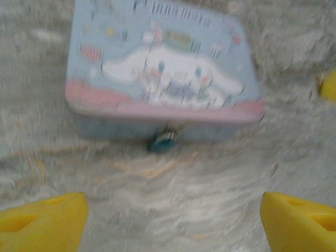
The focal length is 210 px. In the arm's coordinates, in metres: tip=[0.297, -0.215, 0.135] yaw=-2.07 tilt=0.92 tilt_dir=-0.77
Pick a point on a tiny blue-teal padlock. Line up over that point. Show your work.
Tiny blue-teal padlock: pixel (165, 140)
Spot straight below the gripper: (132, 212)
Gap right in the image ~ 0.021 m
Gap up in the image ~ 0.062 m
Image right, in the arm's axes = (cos(yaw), sin(yaw)) = (cos(-2.07), sin(-2.07)) = (-0.479, -0.878)
Image up, in the arm's axes = (-sin(yaw), cos(yaw)) = (0.878, -0.479)
Move = gap right * image right + gap up * image up = 0.021 * (-0.479, -0.878) + 0.062 * (0.878, -0.479) = (0.044, -0.048) m
Target = tip + move = (0.297, -0.215) + (0.044, -0.048) = (0.341, -0.263) m
Distance to move = sqrt(0.044**2 + (-0.048)**2) = 0.065 m
Lined up before the move (within 0.02 m)? 0.065 >= 0.02, so no
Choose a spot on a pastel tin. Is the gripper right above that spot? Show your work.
Pastel tin: pixel (157, 67)
Spot straight below the gripper: (132, 212)
Gap right in the image ~ 0.000 m
Gap up in the image ~ 0.109 m
Image right, in the arm's axes = (cos(yaw), sin(yaw)) = (cos(-2.07), sin(-2.07)) = (-0.479, -0.878)
Image up, in the arm's axes = (-sin(yaw), cos(yaw)) = (0.878, -0.479)
Move = gap right * image right + gap up * image up = 0.000 * (-0.479, -0.878) + 0.109 * (0.878, -0.479) = (0.096, -0.052) m
Target = tip + move = (0.297, -0.215) + (0.096, -0.052) = (0.393, -0.267) m
Distance to move = sqrt(0.096**2 + (-0.052)**2) = 0.109 m
Lined up (within 0.02 m)? 0.109 >= 0.02, so no
